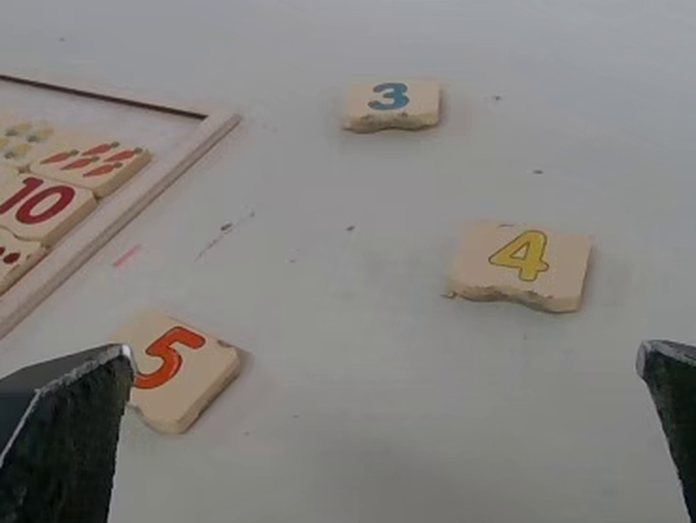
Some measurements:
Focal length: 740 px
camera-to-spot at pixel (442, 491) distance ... 15.2 centimeters.
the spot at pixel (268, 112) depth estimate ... 28.1 centimeters.
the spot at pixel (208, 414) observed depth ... 17.4 centimeters.
